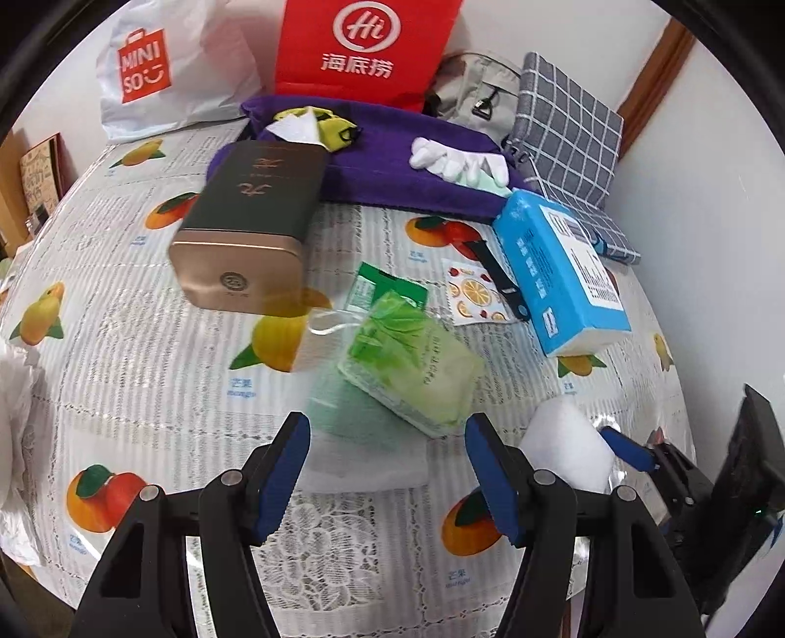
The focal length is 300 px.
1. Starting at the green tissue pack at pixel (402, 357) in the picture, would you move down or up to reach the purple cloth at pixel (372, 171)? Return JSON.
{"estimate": "up"}
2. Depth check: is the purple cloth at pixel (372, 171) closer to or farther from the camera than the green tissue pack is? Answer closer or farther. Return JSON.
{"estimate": "farther"}
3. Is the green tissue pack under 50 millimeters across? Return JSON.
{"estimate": false}
